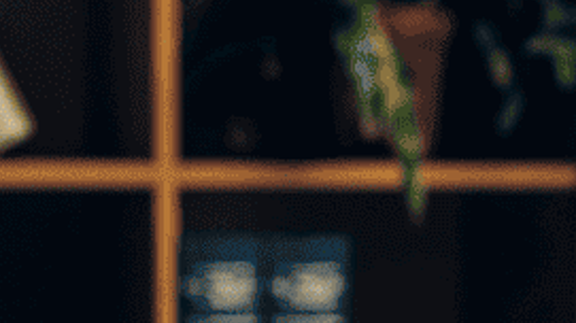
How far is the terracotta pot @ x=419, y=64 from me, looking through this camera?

1.40 meters.

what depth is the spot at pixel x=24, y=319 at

1.56 meters.

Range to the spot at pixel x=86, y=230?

1.55 meters.

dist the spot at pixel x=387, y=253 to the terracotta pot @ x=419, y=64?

0.23 meters.

